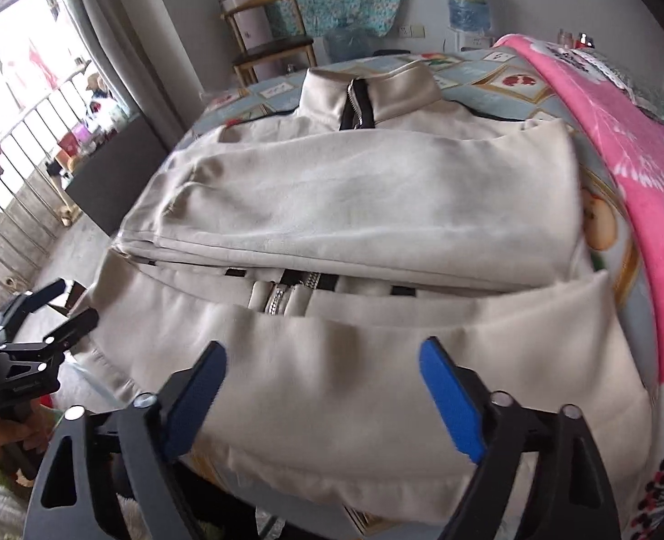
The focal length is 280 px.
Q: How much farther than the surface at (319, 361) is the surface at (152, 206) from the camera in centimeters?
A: about 11.7 centimeters
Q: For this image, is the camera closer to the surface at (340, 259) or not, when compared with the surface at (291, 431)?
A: no
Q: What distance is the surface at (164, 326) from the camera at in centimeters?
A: about 19.0 centimeters
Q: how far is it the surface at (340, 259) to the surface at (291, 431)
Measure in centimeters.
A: about 11.0 centimeters
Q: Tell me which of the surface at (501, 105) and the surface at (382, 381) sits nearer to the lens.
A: the surface at (382, 381)
